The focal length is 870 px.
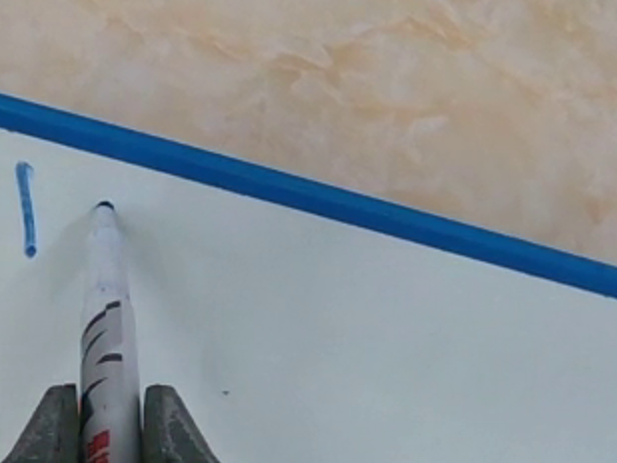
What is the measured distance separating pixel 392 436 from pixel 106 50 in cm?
21.1

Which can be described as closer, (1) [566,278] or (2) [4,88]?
(1) [566,278]

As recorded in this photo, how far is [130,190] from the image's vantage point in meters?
0.18

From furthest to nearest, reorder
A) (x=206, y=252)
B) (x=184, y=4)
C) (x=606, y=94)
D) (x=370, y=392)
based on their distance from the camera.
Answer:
(x=606, y=94) → (x=184, y=4) → (x=370, y=392) → (x=206, y=252)

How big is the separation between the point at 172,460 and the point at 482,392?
126 mm

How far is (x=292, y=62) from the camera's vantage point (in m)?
0.38

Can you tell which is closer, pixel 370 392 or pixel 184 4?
pixel 370 392

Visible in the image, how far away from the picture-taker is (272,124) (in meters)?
0.37

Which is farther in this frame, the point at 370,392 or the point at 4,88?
the point at 4,88

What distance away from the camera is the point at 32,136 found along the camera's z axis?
16.6 cm

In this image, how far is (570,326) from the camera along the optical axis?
0.20m

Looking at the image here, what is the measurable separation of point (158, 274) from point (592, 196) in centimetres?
27.7

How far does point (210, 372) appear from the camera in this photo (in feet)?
0.67

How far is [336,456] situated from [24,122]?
11.7cm

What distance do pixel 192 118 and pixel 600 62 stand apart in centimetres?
19.5

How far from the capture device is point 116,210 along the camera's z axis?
0.582 feet

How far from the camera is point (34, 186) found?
17.2 cm

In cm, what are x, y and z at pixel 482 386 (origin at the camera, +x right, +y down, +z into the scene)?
(4.0, 3.7, 21.3)

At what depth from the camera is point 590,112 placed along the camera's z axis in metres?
0.42

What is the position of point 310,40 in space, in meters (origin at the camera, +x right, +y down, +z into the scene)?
(-0.001, -0.082, 0.386)

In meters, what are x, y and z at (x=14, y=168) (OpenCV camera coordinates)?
(-0.059, -0.013, 0.169)

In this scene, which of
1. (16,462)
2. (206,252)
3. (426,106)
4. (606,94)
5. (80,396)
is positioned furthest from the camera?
(606,94)
